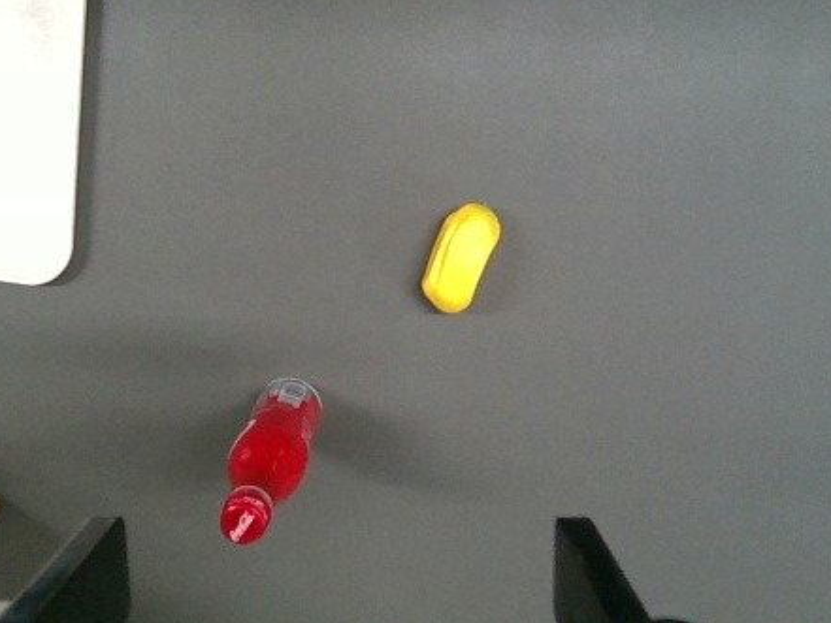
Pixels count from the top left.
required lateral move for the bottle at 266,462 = Left.
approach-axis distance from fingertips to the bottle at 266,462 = 29.2 cm.
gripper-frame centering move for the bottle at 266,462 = Left: 6.2 cm, down: 9.8 cm.
